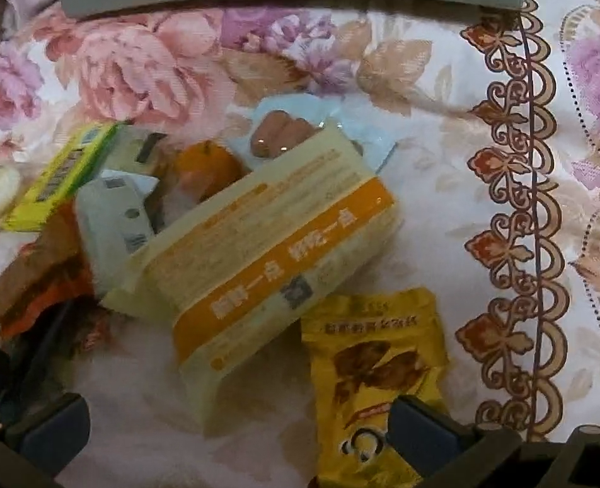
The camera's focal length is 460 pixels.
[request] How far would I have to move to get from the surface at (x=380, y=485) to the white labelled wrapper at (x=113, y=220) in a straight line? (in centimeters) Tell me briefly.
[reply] Somewhere around 17.8 cm.
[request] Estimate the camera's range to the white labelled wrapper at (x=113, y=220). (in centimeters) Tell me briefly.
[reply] Depth: 22.7 cm.
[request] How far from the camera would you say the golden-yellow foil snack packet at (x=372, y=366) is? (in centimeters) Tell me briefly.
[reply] Maybe 18.1 cm.
